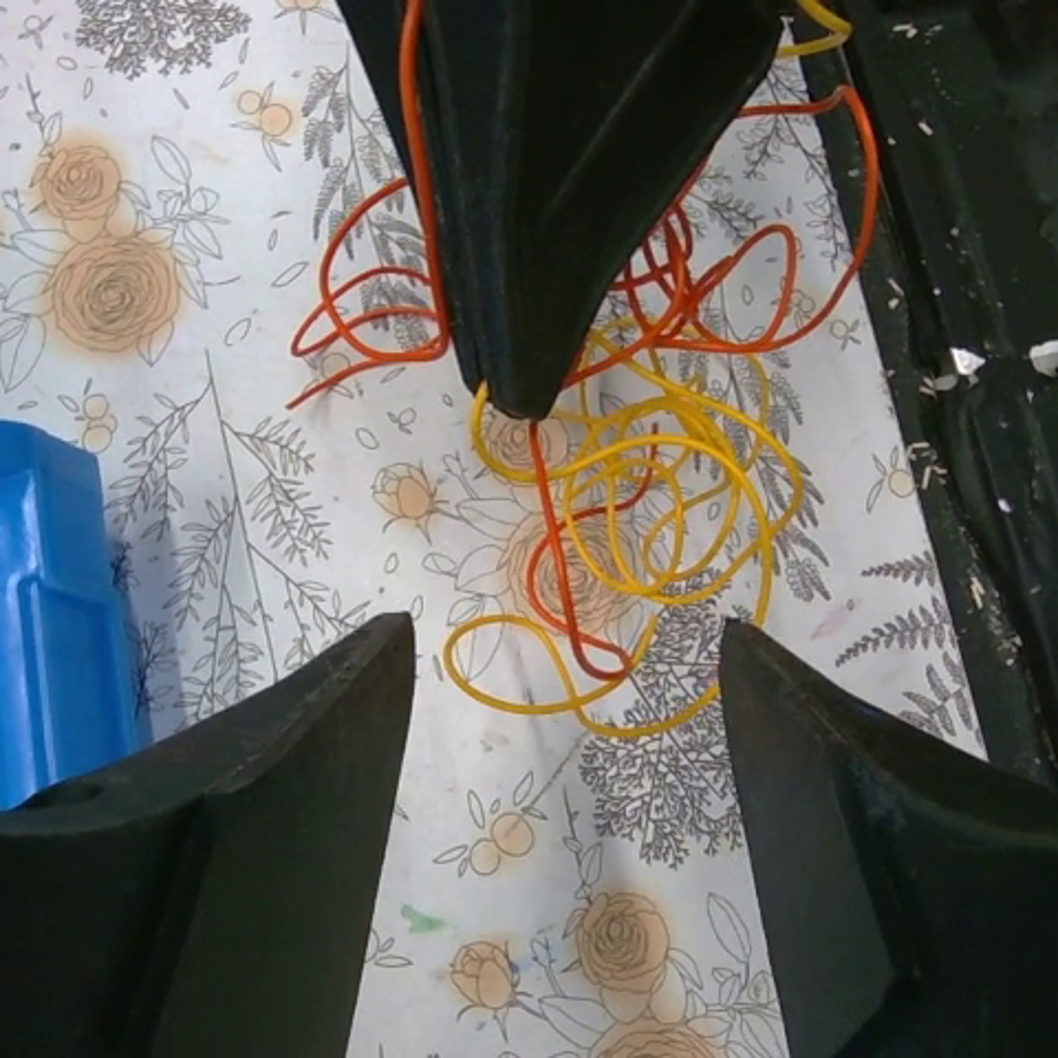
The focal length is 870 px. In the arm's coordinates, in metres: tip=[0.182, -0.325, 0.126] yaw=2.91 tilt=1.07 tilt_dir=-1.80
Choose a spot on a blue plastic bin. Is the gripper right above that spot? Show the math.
Blue plastic bin: at (9, 699)
Spot straight below the gripper: (572, 667)
Gap right in the picture: about -0.130 m
Gap up in the picture: about -0.010 m
Picture right, in the arm's axes = (cos(yaw), sin(yaw)) = (cos(2.91), sin(2.91)) = (-0.973, 0.230)
Picture up, in the arm's axes = (-sin(yaw), cos(yaw)) = (-0.230, -0.973)
Move = gap right * picture right + gap up * picture up = -0.130 * (-0.973, 0.230) + (-0.010) * (-0.230, -0.973) = (0.129, -0.020) m
Target = tip + move = (0.182, -0.325) + (0.129, -0.020) = (0.311, -0.345) m
Length of the move = sqrt(0.129^2 + (-0.020)^2) = 0.131 m
Lined up (within 0.02 m)? 0.131 >= 0.02, so no
